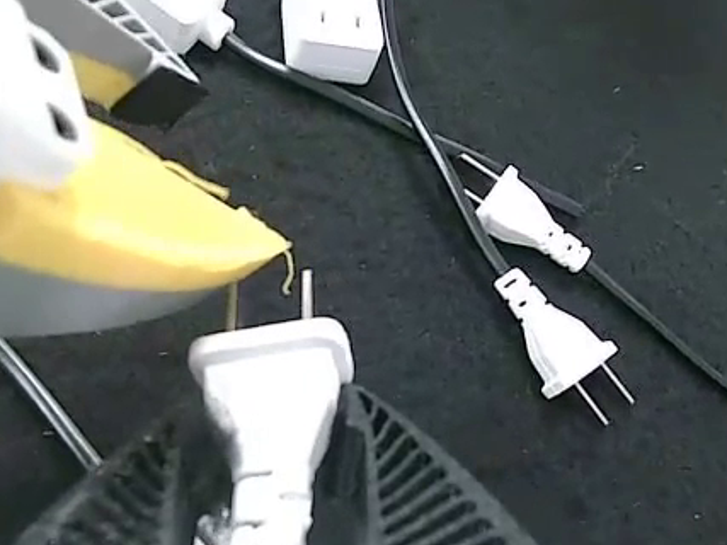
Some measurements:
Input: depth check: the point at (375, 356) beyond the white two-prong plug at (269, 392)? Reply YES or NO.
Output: YES
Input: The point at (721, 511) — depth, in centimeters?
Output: 22.8 centimeters
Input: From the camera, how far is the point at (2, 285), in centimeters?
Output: 8.0 centimeters
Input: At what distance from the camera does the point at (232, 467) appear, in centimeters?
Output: 10.4 centimeters
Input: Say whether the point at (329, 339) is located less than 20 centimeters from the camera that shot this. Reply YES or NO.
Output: YES
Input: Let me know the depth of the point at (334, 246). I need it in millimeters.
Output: 233 millimeters
